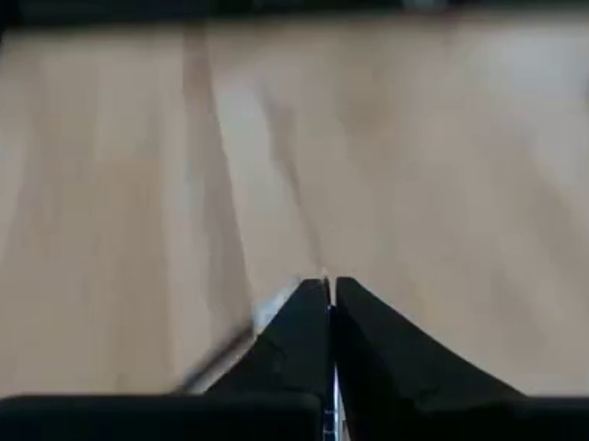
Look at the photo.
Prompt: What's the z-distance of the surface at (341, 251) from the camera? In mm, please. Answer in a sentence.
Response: In camera coordinates, the surface at (341, 251) has a depth of 295 millimeters.

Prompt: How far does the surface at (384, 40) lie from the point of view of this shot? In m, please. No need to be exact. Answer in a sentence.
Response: Seen from the camera, the surface at (384, 40) lies at a depth of 0.47 meters.

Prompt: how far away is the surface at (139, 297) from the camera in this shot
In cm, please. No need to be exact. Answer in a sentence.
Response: The z-distance from the camera to the surface at (139, 297) is 26 centimeters.

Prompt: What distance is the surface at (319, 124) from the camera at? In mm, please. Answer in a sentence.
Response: In this image, the depth of the surface at (319, 124) is roughly 376 millimeters.

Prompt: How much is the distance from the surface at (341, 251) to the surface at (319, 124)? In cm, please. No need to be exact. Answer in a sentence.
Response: The distance from the surface at (341, 251) to the surface at (319, 124) is 12 centimeters.

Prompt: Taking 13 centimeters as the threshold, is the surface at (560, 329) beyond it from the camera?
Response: yes

